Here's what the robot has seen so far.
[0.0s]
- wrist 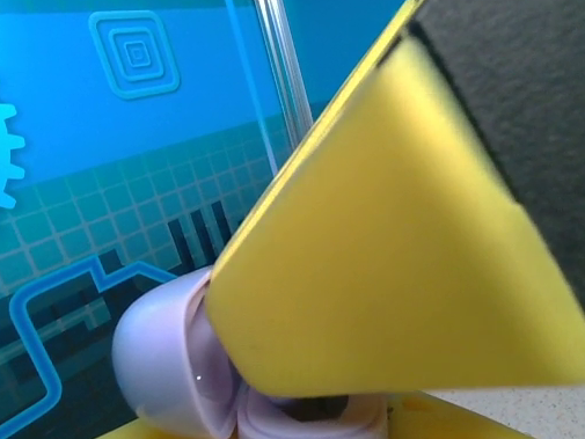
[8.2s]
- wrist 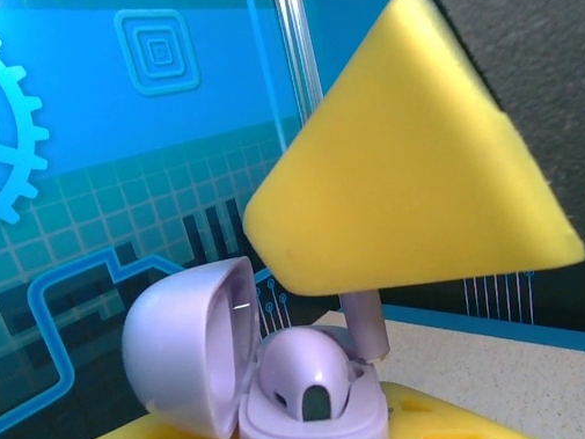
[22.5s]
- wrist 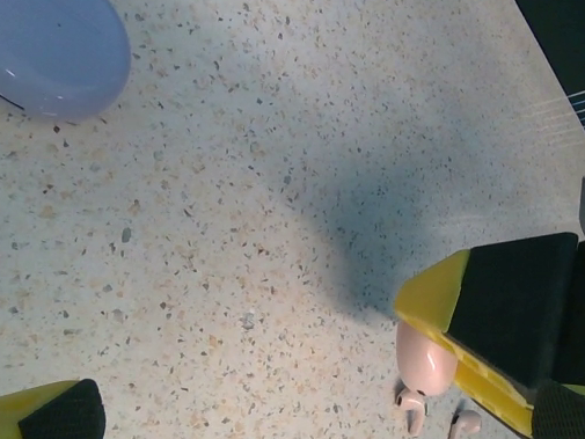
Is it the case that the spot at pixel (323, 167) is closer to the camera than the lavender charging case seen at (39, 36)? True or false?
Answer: false
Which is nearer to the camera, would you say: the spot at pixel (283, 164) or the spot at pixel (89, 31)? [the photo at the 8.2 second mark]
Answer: the spot at pixel (283, 164)
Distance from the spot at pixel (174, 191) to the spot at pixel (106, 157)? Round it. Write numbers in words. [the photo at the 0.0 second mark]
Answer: eleven centimetres
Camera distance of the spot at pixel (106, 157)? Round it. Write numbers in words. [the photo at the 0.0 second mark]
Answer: sixty-two centimetres
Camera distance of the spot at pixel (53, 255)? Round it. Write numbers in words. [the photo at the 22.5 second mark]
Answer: fifteen centimetres
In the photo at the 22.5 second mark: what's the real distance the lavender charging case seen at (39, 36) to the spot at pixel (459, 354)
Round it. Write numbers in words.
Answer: seventeen centimetres
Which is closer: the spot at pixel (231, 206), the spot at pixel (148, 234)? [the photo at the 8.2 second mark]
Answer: the spot at pixel (148, 234)
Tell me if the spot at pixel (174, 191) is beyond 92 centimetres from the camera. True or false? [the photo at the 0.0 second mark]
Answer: false
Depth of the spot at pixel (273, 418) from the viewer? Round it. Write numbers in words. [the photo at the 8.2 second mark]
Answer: six centimetres
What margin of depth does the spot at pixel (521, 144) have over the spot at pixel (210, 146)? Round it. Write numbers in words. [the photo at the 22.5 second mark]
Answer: twenty-six centimetres
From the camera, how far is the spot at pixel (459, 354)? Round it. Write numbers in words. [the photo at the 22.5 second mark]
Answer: sixteen centimetres
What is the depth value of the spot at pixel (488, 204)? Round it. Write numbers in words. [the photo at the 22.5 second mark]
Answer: thirty-eight centimetres
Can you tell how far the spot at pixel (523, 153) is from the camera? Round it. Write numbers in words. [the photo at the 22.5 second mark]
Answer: forty-five centimetres
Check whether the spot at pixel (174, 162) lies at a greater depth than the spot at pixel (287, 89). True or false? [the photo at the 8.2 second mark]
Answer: false
